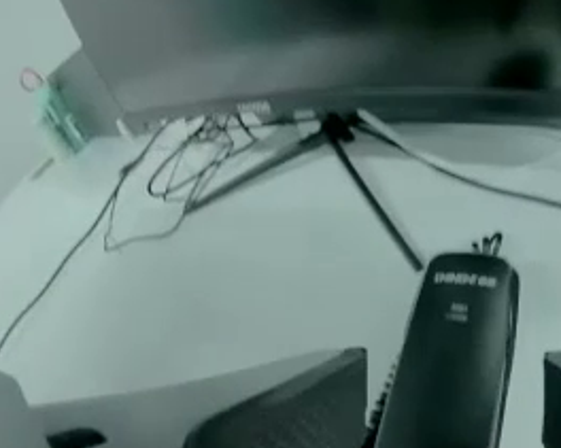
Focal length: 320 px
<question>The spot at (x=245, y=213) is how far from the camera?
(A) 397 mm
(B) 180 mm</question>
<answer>A</answer>
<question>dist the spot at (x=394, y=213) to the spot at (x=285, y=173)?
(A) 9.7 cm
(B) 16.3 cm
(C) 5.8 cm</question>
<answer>B</answer>
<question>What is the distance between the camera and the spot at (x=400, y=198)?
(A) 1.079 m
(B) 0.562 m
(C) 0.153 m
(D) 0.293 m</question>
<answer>D</answer>
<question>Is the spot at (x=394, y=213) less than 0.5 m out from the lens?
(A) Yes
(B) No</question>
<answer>A</answer>
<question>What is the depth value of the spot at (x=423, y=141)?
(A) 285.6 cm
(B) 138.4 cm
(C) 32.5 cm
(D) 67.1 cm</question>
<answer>C</answer>
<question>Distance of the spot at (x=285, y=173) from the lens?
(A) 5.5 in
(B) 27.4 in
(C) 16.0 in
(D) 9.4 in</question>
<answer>C</answer>
